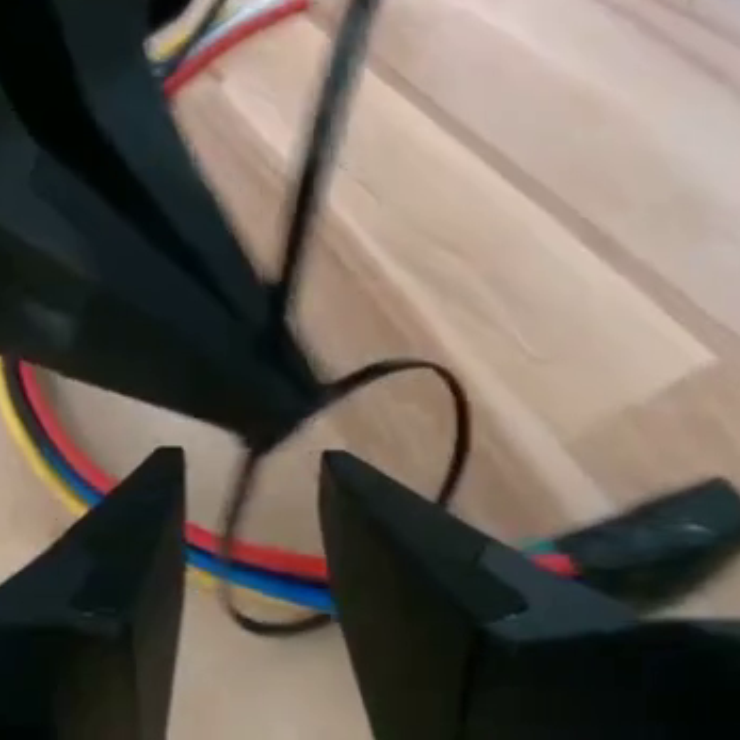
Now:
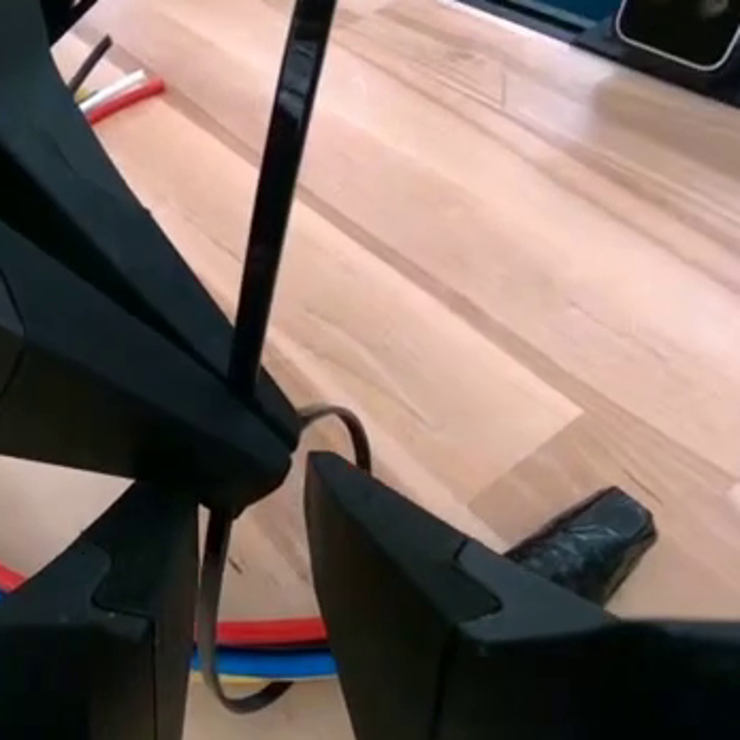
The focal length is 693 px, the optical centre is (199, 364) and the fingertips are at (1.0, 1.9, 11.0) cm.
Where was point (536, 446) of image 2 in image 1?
[653, 392]
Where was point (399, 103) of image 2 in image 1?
[563, 6]
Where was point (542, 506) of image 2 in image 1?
[648, 458]
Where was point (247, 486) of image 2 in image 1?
[272, 426]
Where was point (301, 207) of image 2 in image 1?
[434, 130]
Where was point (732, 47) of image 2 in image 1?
out of view
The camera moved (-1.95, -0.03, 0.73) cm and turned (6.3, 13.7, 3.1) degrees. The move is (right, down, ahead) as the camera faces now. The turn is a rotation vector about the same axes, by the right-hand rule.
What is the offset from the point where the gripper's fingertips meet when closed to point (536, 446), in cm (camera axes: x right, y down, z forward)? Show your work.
Same point in image 1: (653, 392)
Lens distortion: small
With the camera's turn undone = (653, 392) rotated by (-6.3, -13.7, -3.1) degrees = (450, 444)
Parallax in x = 450 - 536 = -86 px
Pixels from centre = 450 - 199 = 251 px
Depth = (focal length * move right - pixels from centre * move ahead) / parallax = (693 * (-1.95) - 251 * 0.73) / (-86) = (-1351.35 - 183.23) / (-86) = -1534.58 / (-86) = 17.8 cm
Right of the camera = (x - centre x) * depth / focal length = (536 - 199) * 17.8 / 693 = 8.7 cm
Down from the camera = (y - centre y) * depth / focal length = (446 - 364) * 17.8 / 693 = 2.1 cm
Offset = (right, down, depth) - fingertips = (8.7, 2.1, 17.8) - (1.0, 1.9, 11.0) = (7.7, 0.2, 6.8) cm
Would closing now pinch that exact spot? no
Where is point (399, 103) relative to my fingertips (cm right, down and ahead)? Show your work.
Same point in image 1: (563, 6)
Lens distortion: small
With the camera's turn undone = (563, 6) rotated by (-6.3, -13.7, -3.1) degrees = (346, 110)
Parallax in x = 346 - 399 = -53 px
Pixels from centre = 346 - 199 = 147 px
Depth = (focal length * move right - pixels from centre * move ahead) / parallax = (693 * (-1.95) - 147 * 0.73) / (-53) = (-1351.35 - 107.31) / (-53) = -1458.66 / (-53) = 27.5 cm
Right of the camera = (x - centre x) * depth / focal length = (399 - 199) * 27.5 / 693 = 7.9 cm
Down from the camera = (y - centre y) * depth / focal length = (103 - 364) * 27.5 / 693 = -10.4 cm
Offset = (right, down, depth) - fingertips = (7.9, -10.4, 27.5) - (1.0, 1.9, 11.0) = (6.9, -12.3, 16.5) cm
Would closing now pinch that exact spot? no
